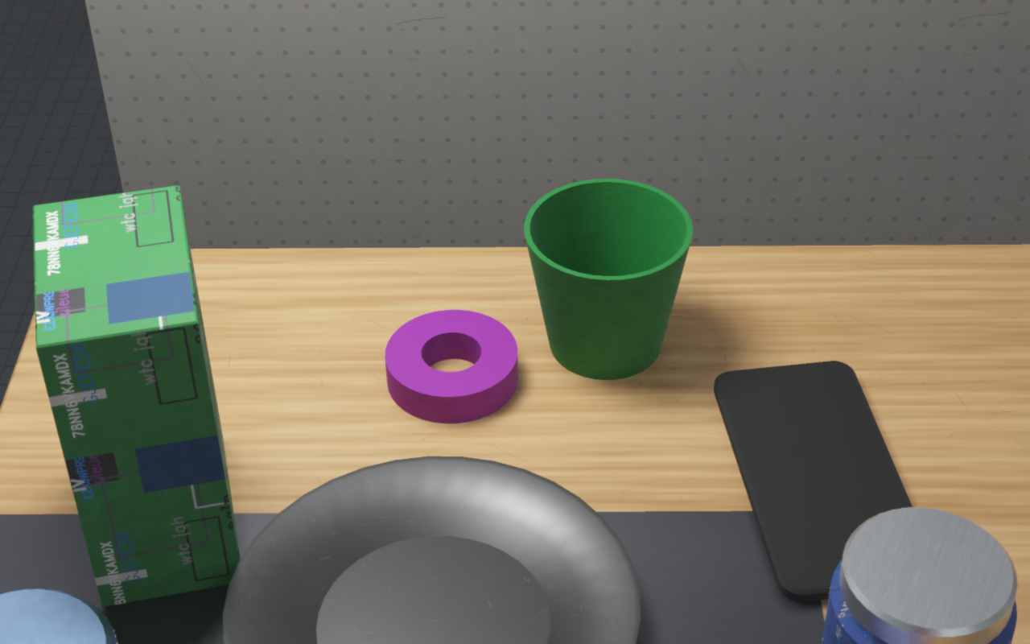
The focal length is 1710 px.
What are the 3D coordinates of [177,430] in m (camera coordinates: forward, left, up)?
(0.740, 0.146, -0.047)

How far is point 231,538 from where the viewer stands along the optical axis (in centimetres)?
78.9

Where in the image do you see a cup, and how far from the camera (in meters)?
(607,244), 0.939 meters

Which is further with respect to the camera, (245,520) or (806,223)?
(806,223)

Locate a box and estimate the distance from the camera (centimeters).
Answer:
(133, 393), 72.2 centimeters

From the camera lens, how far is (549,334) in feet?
3.017

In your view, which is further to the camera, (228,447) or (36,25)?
(36,25)

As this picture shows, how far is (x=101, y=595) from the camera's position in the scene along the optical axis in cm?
79.3

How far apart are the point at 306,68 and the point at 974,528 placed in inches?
24.22

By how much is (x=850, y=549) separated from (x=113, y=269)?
1.083 feet

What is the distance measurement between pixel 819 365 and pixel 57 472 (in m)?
0.399

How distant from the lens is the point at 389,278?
3.236 feet

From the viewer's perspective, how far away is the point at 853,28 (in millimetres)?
1125

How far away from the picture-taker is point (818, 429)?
34.31 inches

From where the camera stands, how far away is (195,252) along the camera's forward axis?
100.8cm

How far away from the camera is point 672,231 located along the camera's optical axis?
0.910 m

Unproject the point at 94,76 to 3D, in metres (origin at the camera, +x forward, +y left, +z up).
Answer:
(2.809, 0.689, 0.402)

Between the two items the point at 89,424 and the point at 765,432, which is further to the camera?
the point at 765,432

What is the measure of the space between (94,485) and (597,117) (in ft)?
1.737
